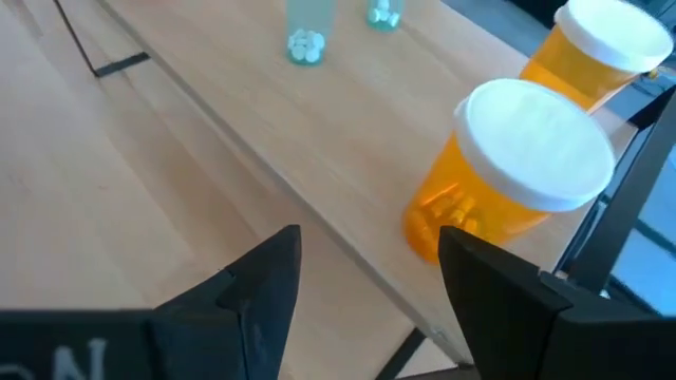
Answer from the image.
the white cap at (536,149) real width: 4.7 cm
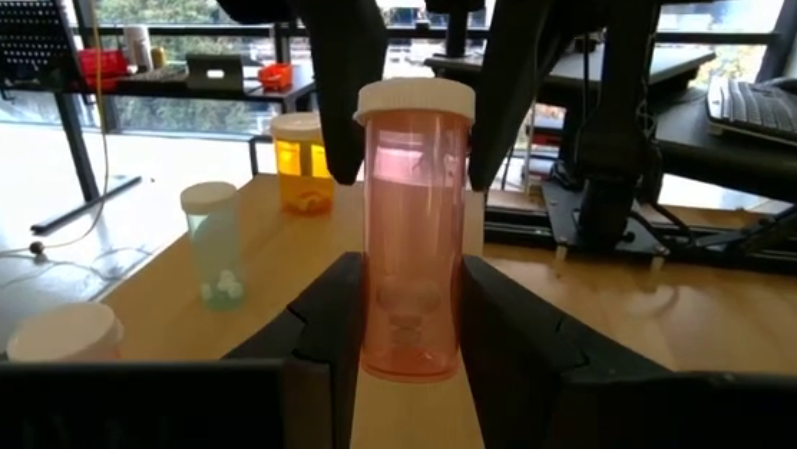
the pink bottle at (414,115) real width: 2.2 cm
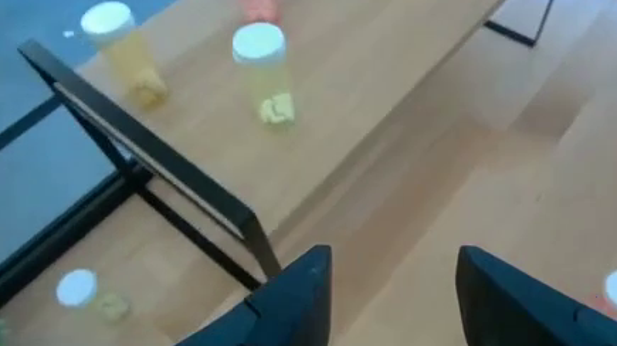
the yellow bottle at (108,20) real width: 2.3 cm
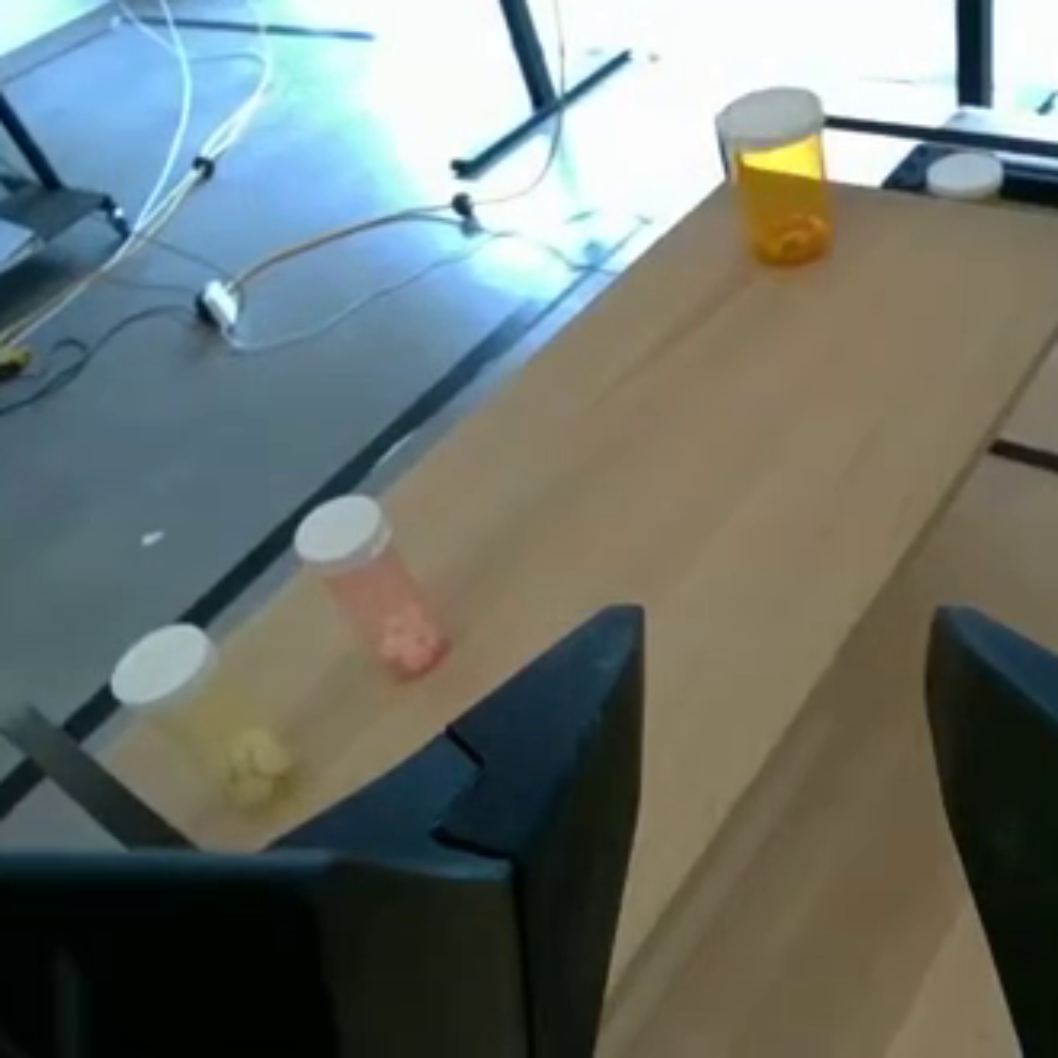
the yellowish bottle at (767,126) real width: 3.9 cm
